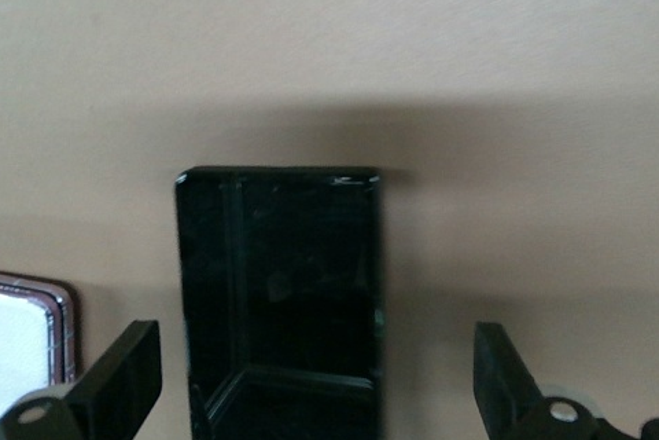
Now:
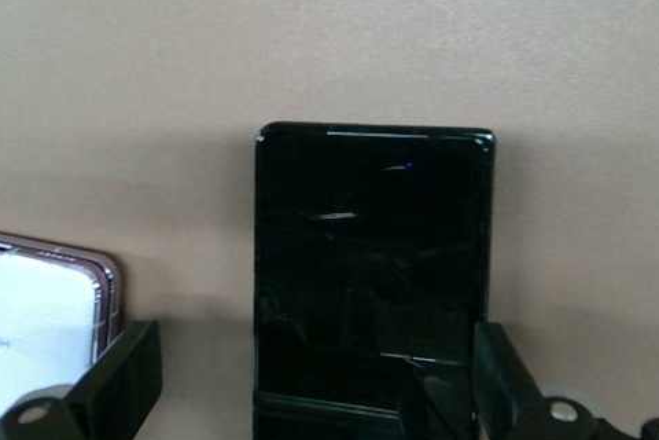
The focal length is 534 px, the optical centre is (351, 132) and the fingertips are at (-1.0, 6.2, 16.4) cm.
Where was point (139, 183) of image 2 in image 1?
[85, 221]
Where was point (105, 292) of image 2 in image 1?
[57, 318]
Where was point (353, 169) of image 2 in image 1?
[256, 209]
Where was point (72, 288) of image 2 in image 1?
[27, 317]
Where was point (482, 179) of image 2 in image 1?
[367, 217]
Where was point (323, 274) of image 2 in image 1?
[238, 300]
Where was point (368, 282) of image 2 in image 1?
[277, 306]
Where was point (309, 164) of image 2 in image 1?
[219, 205]
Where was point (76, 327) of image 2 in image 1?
[33, 350]
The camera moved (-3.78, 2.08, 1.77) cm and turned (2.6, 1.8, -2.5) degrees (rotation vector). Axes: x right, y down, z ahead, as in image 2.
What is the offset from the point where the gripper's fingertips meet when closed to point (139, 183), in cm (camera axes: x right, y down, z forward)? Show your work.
Match in image 1: (85, 221)
Lens distortion: small
Corrected for the turn = (85, 221) rotated by (-2.6, -1.8, 2.5) degrees = (57, 235)
Parallax in x = 57 - 139 = -82 px
Pixels from centre = 57 - 351 = -294 px
Depth = (focal length * move right - pixels from centre * move ahead) / parallax = (534 * (-3.78) - (-294) * 1.77) / (-82) = (-2018.52 - (-520.38)) / (-82) = -1498.14 / (-82) = 18.3 cm
Right of the camera = (x - centre x) * depth / focal length = (139 - 351) * 18.3 / 534 = -7.3 cm
Down from the camera = (y - centre y) * depth / focal length = (183 - 132) * 18.3 / 534 = 1.7 cm
Offset = (right, down, depth) - fingertips = (-7.3, 1.7, 18.3) - (-1.0, 6.2, 16.4) = (-6.3, -4.5, 1.9) cm
Would the fingertips close on that exact spot? no
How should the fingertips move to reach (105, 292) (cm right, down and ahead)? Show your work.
Match in image 1: (57, 318)
Lens distortion: small
Corrected for the turn = (57, 318) rotated by (-2.6, -1.8, 2.5) degrees = (21, 335)
Parallax in x = 21 - 105 = -84 px
Pixels from centre = 21 - 351 = -330 px
Depth = (focal length * move right - pixels from centre * move ahead) / parallax = (534 * (-3.78) - (-330) * 1.77) / (-84) = (-2018.52 - (-584.1)) / (-84) = -1434.42 / (-84) = 17.1 cm
Right of the camera = (x - centre x) * depth / focal length = (105 - 351) * 17.1 / 534 = -7.9 cm
Down from the camera = (y - centre y) * depth / focal length = (292 - 132) * 17.1 / 534 = 5.1 cm
Offset = (right, down, depth) - fingertips = (-7.9, 5.1, 17.1) - (-1.0, 6.2, 16.4) = (-6.9, -1.1, 0.7) cm
Would the fingertips close on that exact spot? no
